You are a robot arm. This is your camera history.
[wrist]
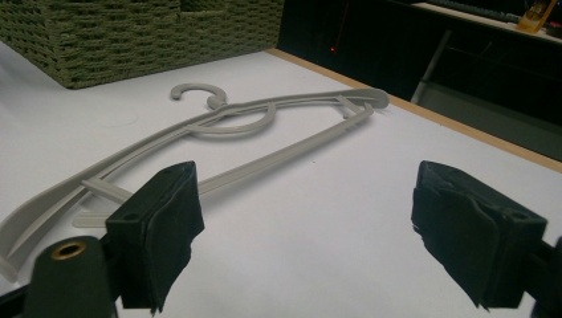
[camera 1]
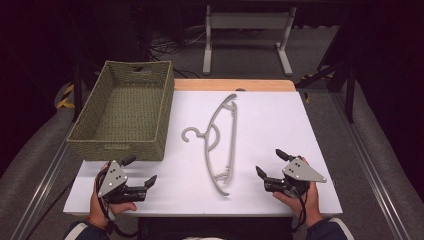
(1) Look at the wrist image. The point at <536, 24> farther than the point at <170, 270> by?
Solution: around 88.8 cm
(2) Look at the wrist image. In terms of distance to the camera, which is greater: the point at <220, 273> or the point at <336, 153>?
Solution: the point at <336, 153>
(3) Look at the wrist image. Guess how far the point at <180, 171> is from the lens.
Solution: around 8.7 cm
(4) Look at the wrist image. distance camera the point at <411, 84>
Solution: around 157.1 cm
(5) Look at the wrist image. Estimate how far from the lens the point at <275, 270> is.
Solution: around 18.3 cm
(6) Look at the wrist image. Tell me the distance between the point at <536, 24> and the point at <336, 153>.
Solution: around 112.4 cm
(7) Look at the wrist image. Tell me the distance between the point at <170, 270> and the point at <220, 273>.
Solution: around 11.0 cm
